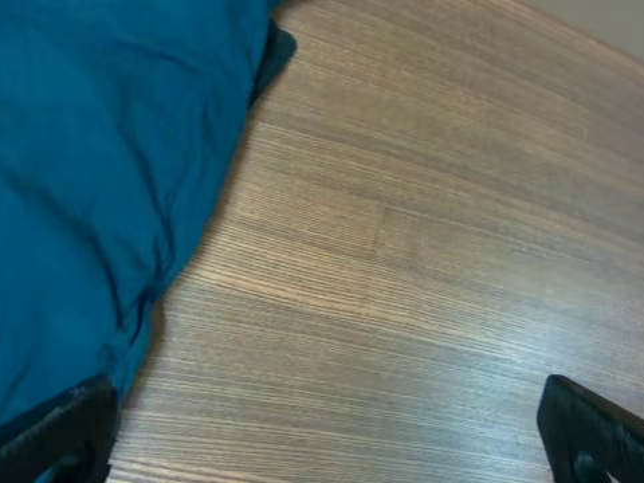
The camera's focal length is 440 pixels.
- camera range to the spot at pixel <58, 458> (cm): 8
- camera range to the spot at pixel <582, 149> (cm): 45
- camera range to the spot at pixel <85, 165> (cm): 27
- camera range to the spot at pixel <338, 346> (cm): 33
- camera range to the spot at pixel <137, 188> (cm): 28
- camera range to the spot at pixel <505, 39> (cm): 45
- the spot at pixel <58, 458> distance from the spot at pixel <505, 39> (cm): 51
